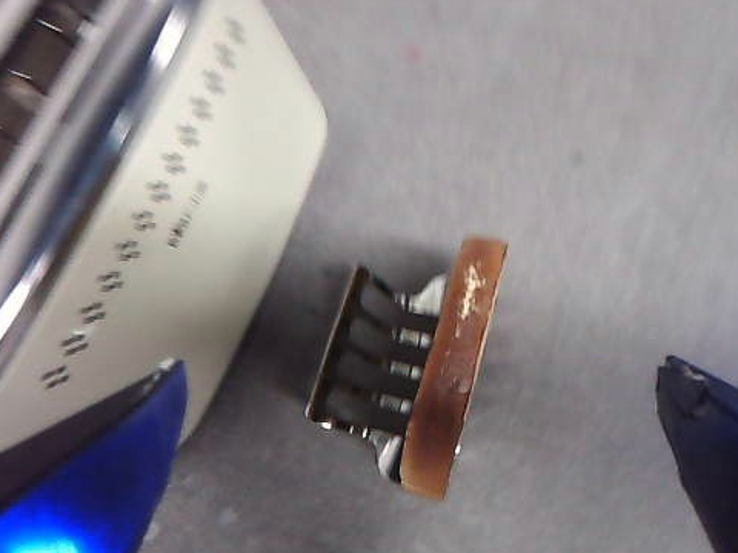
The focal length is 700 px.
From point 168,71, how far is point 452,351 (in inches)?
6.14

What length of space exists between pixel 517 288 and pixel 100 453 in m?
0.328

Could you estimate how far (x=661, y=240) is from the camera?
0.380 metres

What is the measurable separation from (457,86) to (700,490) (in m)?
0.375

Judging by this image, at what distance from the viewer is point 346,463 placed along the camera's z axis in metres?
0.101

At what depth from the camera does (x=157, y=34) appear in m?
0.278

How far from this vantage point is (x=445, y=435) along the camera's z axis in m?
0.244

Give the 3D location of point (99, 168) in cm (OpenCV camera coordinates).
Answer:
(-9.9, -4.0, 26.7)

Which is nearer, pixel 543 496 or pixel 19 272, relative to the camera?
pixel 543 496

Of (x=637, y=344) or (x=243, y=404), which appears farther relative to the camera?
(x=243, y=404)

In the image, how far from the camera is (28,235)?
26.1 cm

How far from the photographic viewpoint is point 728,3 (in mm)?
413

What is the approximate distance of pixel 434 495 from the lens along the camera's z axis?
10.00 inches

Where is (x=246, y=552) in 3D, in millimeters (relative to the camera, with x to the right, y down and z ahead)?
(-11, 24, 65)

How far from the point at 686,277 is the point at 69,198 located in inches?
11.93

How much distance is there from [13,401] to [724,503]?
9.85 inches

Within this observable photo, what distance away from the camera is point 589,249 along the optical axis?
38.9 centimetres

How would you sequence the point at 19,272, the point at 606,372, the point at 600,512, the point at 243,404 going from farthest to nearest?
1. the point at 243,404
2. the point at 606,372
3. the point at 19,272
4. the point at 600,512

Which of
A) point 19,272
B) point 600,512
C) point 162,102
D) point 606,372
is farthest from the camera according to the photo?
point 606,372

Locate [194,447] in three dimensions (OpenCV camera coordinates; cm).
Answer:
(-9.9, 9.8, 41.5)

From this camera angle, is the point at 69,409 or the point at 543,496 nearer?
the point at 543,496

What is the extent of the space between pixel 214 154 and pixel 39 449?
0.254 m

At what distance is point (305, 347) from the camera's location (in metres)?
0.415
